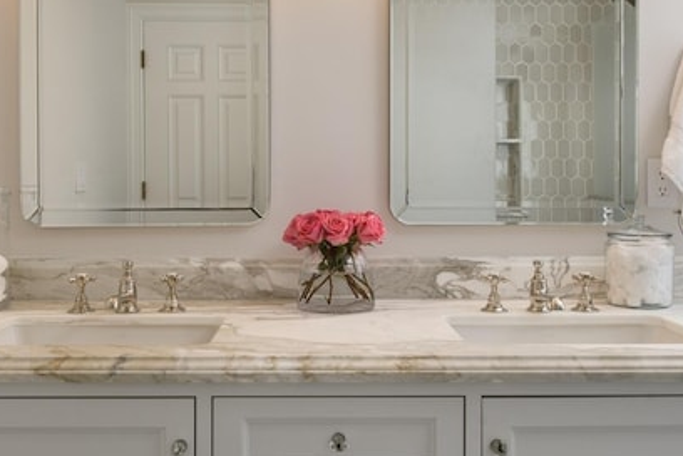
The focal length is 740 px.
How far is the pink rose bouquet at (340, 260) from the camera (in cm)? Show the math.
Endpoints: (333, 209), (333, 311)
True size ≈ 22.8 cm
Size in the image = 311 - 209 = 102 px
Depth = focal length * true size / size in the image = 740 * 22.8 / 102 = 165.4 cm
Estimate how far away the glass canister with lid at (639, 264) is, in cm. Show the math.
Endpoints: (639, 221), (639, 308)
True size ≈ 19.9 cm
Size in the image = 308 - 221 = 87 px
Depth = focal length * true size / size in the image = 740 * 19.9 / 87 = 169.3 cm
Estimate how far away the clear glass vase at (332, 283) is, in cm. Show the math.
Endpoints: (298, 298), (375, 297)
True size ≈ 17.3 cm
Size in the image = sqrt((375 - 298)^2 + (298 - 297)^2) = 77 px
Depth = focal length * true size / size in the image = 740 * 17.3 / 77 = 166.3 cm
